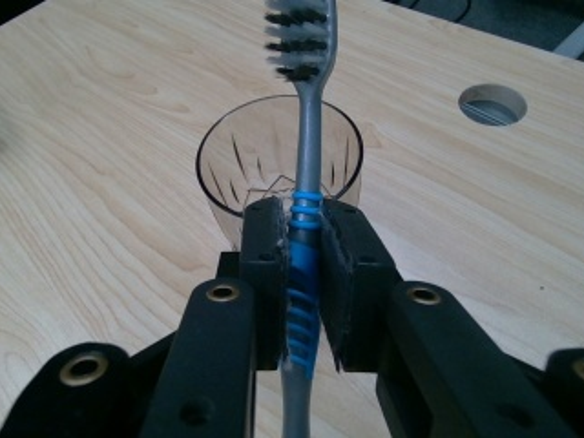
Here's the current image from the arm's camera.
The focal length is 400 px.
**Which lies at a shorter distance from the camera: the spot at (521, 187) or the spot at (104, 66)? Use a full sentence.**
Measured from the camera, the closer of the spot at (521, 187) and the spot at (104, 66) is the spot at (521, 187).

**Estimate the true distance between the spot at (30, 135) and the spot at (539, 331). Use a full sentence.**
From the spot at (30, 135) to the spot at (539, 331) it is 433 millimetres.

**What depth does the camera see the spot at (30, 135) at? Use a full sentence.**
The camera is separated from the spot at (30, 135) by 362 millimetres.

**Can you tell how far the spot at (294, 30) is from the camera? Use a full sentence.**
The camera is separated from the spot at (294, 30) by 94 millimetres.

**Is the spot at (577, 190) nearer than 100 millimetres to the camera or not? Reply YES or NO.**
NO

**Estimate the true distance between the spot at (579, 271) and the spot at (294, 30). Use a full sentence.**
The segment joining the spot at (579, 271) and the spot at (294, 30) has a length of 239 millimetres.

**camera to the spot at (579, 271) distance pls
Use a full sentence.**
The distance from the camera to the spot at (579, 271) comes out to 245 millimetres.

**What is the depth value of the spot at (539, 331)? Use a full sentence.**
The distance between the lens and the spot at (539, 331) is 228 millimetres.

